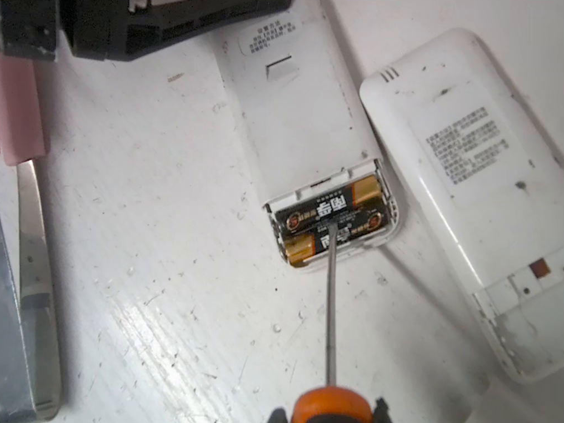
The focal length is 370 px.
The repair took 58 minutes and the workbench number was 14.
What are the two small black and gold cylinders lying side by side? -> They are batteries.
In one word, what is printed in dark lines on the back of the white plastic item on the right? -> Text
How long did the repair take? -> The repair took 58 minutes.
From the camera, how far is the remote @ (294, 117) in cm? Digits only. -> 15.8
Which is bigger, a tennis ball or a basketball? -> A basketball is bigger than a tennis ball.
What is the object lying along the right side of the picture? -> a white remote control
